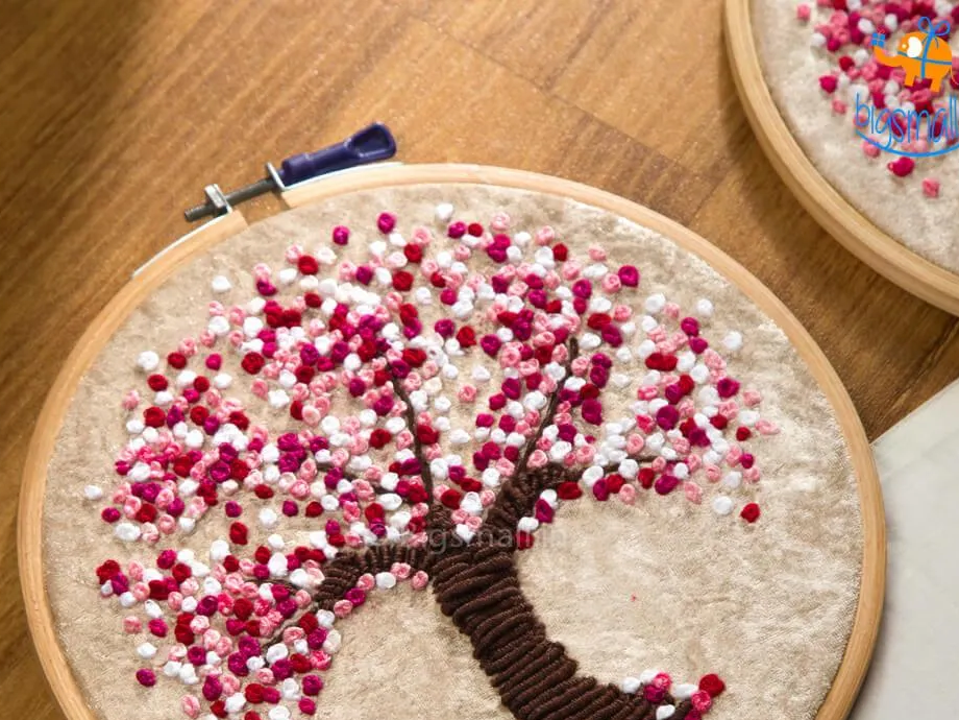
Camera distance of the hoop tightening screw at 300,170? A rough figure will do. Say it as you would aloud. five hundred twenty-two millimetres
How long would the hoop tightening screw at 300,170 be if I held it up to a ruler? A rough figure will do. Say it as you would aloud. fifty-five millimetres
